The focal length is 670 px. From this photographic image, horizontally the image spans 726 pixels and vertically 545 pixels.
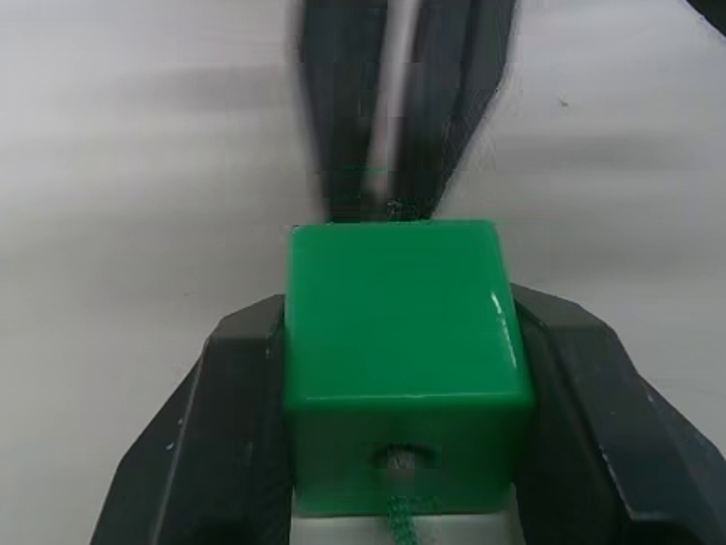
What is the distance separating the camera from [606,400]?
0.214 ft

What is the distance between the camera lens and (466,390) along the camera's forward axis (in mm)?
72

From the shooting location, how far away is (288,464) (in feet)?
0.249

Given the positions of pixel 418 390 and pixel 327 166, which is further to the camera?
pixel 327 166

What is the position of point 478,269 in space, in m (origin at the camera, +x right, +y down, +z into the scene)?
(0.014, 0.000, 0.081)

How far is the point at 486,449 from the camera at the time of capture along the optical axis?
77mm

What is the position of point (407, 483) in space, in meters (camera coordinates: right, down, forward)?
(0.005, 0.025, 0.081)

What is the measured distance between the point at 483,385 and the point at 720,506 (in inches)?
0.94

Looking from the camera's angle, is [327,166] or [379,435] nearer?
[379,435]

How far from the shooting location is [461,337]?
0.076m

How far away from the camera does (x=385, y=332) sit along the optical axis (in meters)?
0.077

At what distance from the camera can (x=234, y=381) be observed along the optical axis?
66 mm

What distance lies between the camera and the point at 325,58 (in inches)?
4.00

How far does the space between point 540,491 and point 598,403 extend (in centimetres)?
1.4

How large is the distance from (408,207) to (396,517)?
46 mm

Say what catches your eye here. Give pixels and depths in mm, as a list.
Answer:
- dark green block [405, 339]: 76 mm
